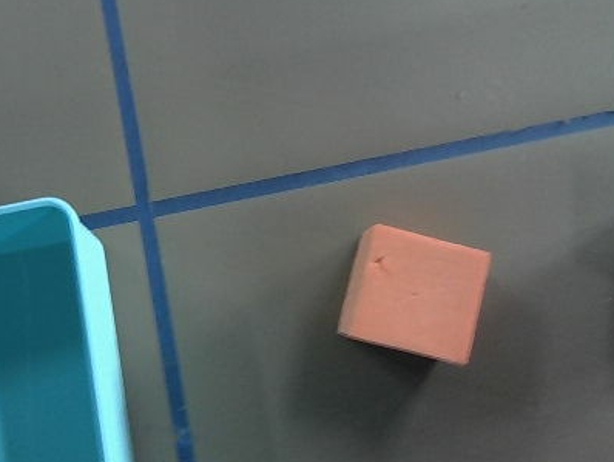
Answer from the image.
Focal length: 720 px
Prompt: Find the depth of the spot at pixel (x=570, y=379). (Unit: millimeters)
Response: That's 450 millimeters.

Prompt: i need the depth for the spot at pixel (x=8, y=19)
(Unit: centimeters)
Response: Maybe 44.3 centimeters.

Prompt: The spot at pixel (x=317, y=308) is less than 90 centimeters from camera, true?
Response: Yes.

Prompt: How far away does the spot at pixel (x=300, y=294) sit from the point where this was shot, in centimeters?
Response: Approximately 44.3 centimeters.

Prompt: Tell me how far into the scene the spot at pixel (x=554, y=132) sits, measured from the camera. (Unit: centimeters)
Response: Around 46.2 centimeters.

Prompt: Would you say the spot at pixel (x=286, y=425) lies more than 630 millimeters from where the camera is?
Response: No.

